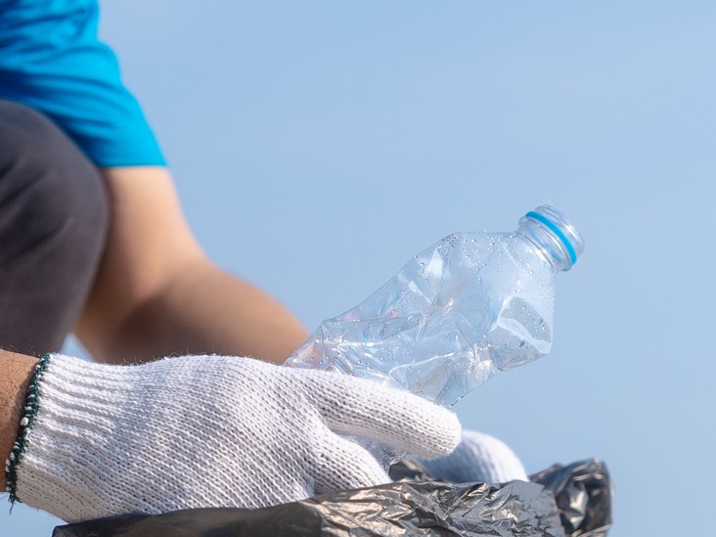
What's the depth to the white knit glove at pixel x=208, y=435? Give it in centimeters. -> 82.6 centimeters
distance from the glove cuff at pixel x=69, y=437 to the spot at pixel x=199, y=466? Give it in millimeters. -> 58 millimeters
